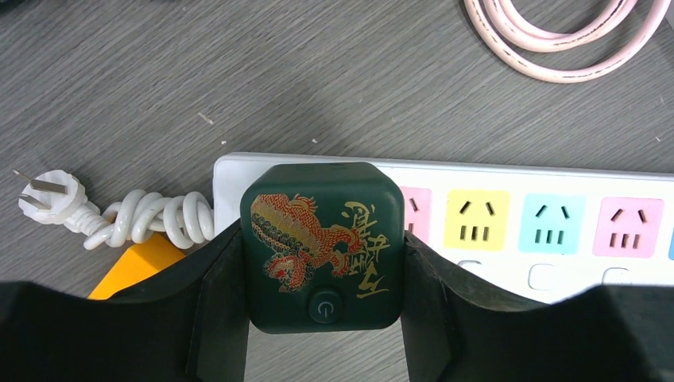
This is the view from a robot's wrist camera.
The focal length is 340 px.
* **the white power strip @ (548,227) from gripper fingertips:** 125 mm
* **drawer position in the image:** can't see any drawer
